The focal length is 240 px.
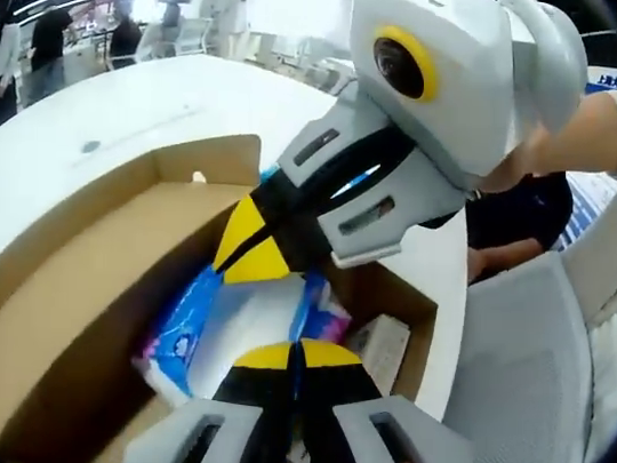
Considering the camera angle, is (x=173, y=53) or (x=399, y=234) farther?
(x=173, y=53)

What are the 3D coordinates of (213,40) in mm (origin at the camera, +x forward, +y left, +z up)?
(2370, 1279, 2654)

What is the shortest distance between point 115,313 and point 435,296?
32.1cm

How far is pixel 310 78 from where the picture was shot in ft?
7.130

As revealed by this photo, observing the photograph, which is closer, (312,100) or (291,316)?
(291,316)

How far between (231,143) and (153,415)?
0.216 m

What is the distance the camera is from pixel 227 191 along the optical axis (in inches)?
6.58

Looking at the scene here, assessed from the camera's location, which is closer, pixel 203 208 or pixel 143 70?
pixel 203 208

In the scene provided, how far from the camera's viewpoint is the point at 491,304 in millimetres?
256

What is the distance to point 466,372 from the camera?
217 mm

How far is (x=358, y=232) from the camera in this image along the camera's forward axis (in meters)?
0.102

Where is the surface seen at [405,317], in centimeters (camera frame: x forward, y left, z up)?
(15.8, -7.1, -6.2)

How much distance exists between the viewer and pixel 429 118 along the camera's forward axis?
69mm

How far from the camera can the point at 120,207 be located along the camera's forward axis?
0.190 meters

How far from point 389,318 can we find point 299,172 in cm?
11.6

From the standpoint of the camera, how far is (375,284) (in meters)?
0.159

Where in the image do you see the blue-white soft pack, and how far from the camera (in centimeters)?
(249, 321), 12.4 centimeters

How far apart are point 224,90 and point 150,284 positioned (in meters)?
0.567
